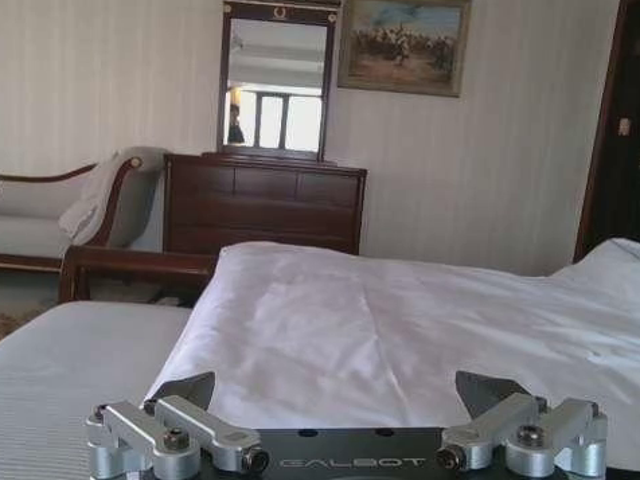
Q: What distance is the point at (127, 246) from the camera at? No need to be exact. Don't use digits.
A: Three hundred eighteen centimetres
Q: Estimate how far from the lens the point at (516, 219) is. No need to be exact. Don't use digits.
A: Three hundred sixty-one centimetres
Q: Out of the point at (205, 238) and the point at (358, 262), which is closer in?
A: The point at (358, 262)
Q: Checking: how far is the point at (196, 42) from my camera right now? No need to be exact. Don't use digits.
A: Three hundred thirty-three centimetres
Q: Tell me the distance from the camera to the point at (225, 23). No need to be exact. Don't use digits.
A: Three hundred twenty-five centimetres
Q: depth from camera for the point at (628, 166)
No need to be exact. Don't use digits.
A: Three hundred thirty-nine centimetres
